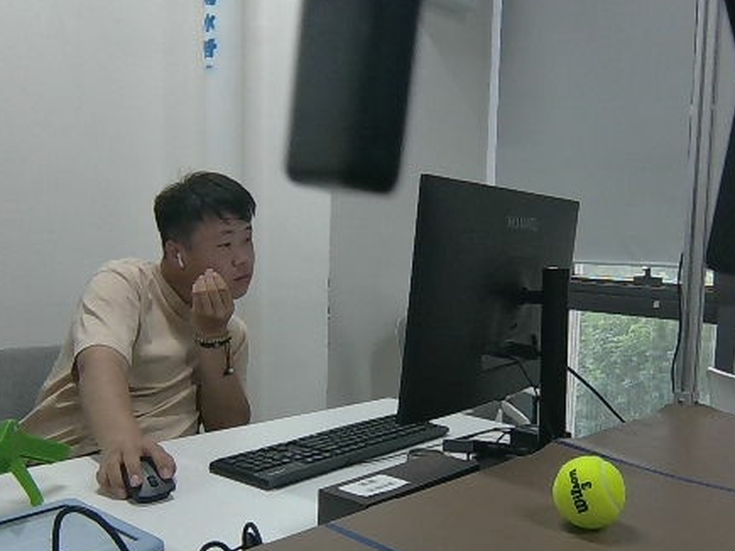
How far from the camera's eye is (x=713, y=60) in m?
1.224

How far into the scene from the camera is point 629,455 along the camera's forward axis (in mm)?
960

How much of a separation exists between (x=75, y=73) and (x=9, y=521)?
1813 mm

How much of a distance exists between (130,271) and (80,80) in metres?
1.111

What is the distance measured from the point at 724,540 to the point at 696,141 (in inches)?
29.43

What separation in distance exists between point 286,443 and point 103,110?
5.184 ft

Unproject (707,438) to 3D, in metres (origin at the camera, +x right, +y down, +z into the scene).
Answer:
(0.473, 0.227, 1.047)

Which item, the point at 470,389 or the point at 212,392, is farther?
the point at 212,392

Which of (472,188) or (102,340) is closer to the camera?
(472,188)

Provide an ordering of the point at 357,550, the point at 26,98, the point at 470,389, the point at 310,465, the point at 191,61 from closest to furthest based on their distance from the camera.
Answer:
the point at 357,550 < the point at 470,389 < the point at 310,465 < the point at 26,98 < the point at 191,61

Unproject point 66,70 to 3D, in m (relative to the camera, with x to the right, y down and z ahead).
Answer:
(-0.879, -0.600, 2.439)

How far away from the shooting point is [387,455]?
1.306 metres

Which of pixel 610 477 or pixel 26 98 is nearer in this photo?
pixel 610 477

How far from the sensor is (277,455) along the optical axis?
1242mm

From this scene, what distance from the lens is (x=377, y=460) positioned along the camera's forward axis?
4.215ft

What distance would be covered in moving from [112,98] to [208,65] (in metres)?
0.322

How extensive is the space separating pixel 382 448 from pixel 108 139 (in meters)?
1.637

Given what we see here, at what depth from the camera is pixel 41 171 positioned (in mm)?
2403

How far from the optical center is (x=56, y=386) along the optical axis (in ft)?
5.561

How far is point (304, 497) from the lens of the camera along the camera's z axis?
3.620ft

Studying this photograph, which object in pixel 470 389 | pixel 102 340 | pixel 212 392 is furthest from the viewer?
pixel 212 392

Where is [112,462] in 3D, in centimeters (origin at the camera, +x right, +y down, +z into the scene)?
(-36.1, 26.6, 113.5)

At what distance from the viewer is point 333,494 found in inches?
36.26
